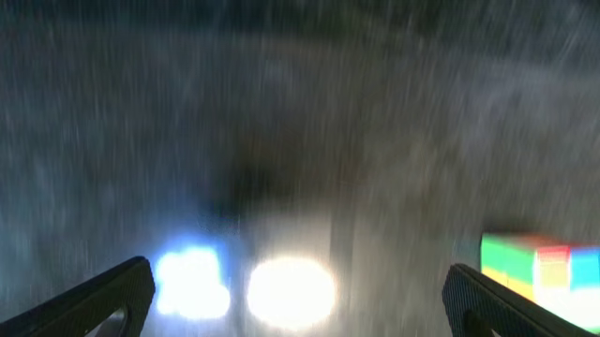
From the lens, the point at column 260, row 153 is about 22.3 cm away.
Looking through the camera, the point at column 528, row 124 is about 25.9 cm away.
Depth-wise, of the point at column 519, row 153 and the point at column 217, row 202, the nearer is the point at column 217, row 202.
